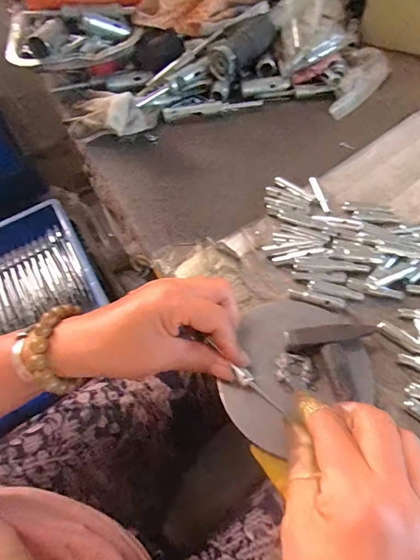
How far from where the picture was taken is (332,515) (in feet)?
0.635

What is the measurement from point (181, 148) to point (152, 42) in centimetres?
18.0

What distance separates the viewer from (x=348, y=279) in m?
0.351

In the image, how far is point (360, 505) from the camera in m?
0.191

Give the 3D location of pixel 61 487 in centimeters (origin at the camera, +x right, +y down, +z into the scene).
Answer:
(-15.4, 21.6, 40.7)

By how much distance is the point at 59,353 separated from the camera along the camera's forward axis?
10.78 inches

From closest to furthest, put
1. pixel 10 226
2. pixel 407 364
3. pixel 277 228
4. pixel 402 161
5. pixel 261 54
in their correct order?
pixel 407 364, pixel 277 228, pixel 402 161, pixel 261 54, pixel 10 226

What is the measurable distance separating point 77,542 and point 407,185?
50.0 centimetres

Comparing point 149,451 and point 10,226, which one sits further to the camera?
point 10,226

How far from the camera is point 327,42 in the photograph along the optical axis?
482 millimetres

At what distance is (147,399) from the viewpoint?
41.7 centimetres

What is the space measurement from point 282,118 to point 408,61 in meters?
0.252

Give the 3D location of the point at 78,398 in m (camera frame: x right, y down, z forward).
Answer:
(-0.155, 0.139, 0.453)

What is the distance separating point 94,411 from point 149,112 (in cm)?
37.7

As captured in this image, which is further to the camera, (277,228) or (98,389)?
(98,389)

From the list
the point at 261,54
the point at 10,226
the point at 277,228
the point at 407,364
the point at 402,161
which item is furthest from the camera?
the point at 10,226

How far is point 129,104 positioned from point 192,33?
0.178 m

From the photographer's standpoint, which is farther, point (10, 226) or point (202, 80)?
point (10, 226)

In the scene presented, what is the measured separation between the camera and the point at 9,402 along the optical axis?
0.315 meters

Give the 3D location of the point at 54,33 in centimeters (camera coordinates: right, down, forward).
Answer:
(-21.3, -34.0, 48.4)

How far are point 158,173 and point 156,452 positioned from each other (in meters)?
0.319

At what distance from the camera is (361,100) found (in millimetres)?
501

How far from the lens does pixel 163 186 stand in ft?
1.386
